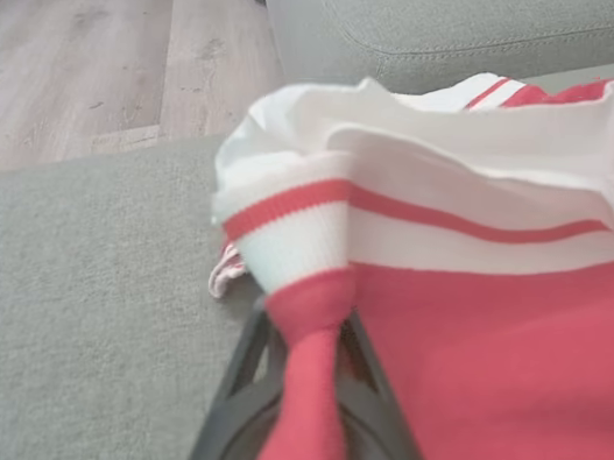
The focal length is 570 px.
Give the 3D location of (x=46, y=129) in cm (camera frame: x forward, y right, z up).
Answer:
(118.6, -54.2, 20.8)

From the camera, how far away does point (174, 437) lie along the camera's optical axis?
167 mm

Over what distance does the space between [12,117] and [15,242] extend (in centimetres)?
114.0

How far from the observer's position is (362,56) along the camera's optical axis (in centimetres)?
52.6

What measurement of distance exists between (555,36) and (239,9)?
4.318 feet

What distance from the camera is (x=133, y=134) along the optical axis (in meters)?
1.123

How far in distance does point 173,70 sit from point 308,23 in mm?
785

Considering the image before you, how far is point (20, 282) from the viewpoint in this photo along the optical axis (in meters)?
0.239

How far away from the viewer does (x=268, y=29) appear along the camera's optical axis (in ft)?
4.991

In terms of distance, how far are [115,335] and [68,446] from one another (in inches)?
1.76

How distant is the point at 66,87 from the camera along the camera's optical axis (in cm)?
135.1

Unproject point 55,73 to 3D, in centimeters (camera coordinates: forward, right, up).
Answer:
(142.6, -62.6, 38.8)

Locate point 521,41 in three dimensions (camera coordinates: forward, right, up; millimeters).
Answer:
(499, 184, 162)

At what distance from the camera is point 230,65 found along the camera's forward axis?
1.360 m

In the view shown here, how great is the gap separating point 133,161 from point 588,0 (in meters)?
0.428

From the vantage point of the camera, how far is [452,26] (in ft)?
1.665

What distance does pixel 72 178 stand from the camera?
0.322 meters

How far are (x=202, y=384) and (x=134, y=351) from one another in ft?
0.104
